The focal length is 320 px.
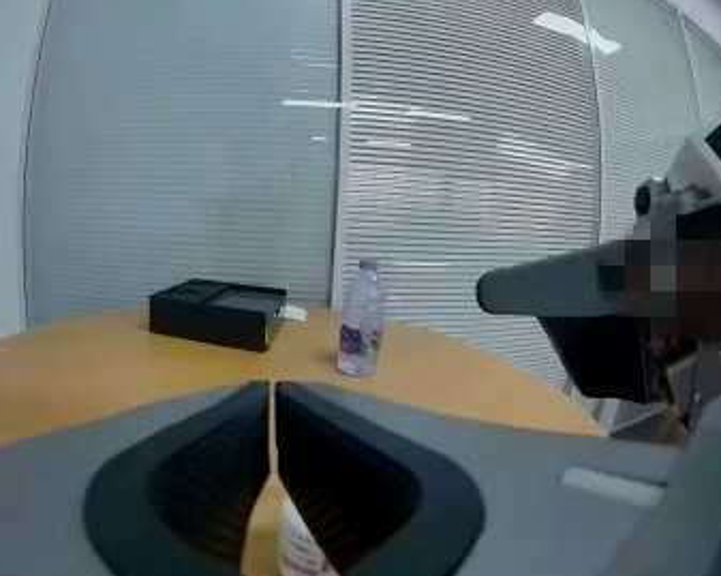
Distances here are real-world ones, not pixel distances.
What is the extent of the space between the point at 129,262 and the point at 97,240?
13.4cm

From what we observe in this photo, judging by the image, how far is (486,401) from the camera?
52.1 centimetres

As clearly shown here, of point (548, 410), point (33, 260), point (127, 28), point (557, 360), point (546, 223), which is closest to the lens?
point (548, 410)

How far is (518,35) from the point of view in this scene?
3.342ft

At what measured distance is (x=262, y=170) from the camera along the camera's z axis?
0.89m

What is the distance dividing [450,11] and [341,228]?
89.5cm

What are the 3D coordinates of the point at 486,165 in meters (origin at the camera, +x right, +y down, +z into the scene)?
(0.453, -0.403, 1.080)

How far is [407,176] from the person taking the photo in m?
1.01

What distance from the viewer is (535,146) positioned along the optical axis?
3.687ft

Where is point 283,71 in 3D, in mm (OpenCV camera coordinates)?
(-210, -666, 833)

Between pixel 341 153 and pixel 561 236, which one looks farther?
pixel 561 236

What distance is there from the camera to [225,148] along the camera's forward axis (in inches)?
33.16

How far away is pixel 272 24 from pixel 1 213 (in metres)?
1.13

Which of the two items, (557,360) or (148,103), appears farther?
(557,360)

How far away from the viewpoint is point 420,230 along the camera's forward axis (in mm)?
1061

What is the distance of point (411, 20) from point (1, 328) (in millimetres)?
1812

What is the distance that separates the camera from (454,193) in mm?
1067

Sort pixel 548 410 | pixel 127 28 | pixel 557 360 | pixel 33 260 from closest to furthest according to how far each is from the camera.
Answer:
pixel 548 410
pixel 127 28
pixel 33 260
pixel 557 360

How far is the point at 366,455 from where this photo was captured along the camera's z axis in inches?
2.83

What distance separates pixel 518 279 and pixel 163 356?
0.55m

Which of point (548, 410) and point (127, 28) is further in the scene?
point (127, 28)

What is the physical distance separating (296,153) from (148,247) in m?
0.56

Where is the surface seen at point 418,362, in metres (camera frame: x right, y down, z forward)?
(0.114, 0.147, 0.655)
